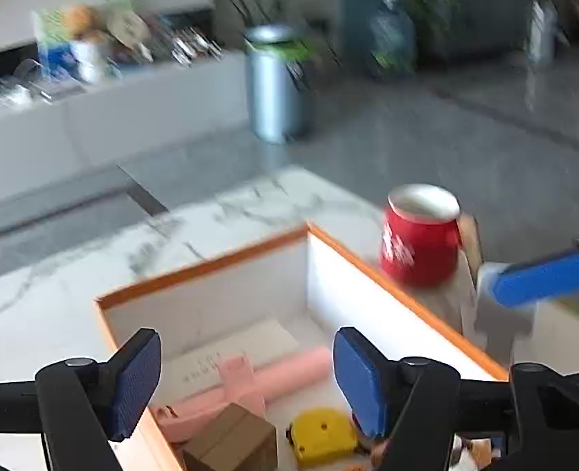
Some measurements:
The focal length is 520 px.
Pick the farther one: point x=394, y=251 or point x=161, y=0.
point x=161, y=0
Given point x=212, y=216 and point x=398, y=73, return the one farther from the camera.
point x=398, y=73
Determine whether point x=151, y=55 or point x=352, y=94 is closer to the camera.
point x=151, y=55
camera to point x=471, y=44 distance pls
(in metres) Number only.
2.71
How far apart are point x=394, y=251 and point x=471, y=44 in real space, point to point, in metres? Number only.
2.62
